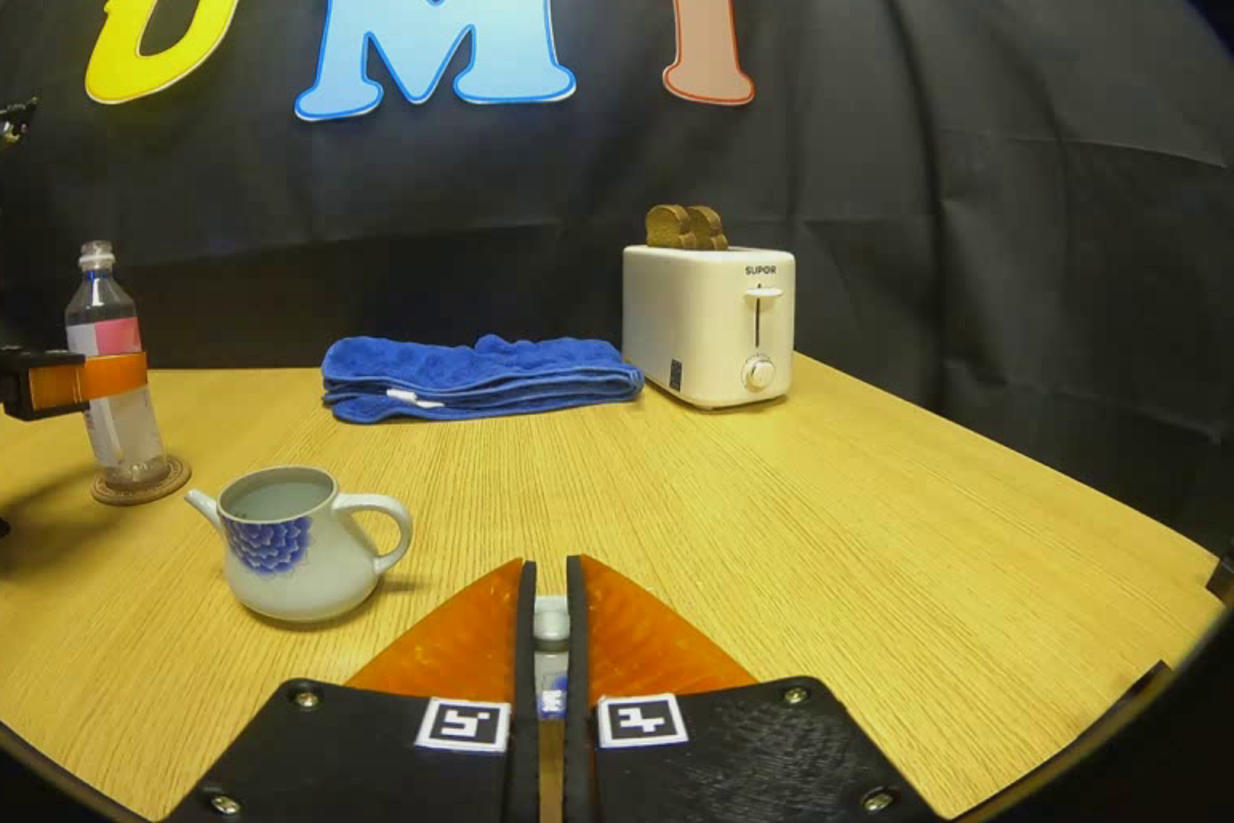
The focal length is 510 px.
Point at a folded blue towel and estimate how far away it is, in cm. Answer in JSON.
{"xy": [479, 375], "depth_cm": 53.1}
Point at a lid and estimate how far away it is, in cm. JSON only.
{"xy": [552, 626], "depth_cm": 10.1}
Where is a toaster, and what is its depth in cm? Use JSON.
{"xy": [711, 322], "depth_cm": 45.6}
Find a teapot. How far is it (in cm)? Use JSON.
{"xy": [303, 546], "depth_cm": 17.6}
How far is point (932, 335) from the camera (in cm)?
58.4
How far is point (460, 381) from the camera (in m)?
0.52
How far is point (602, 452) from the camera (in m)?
0.39
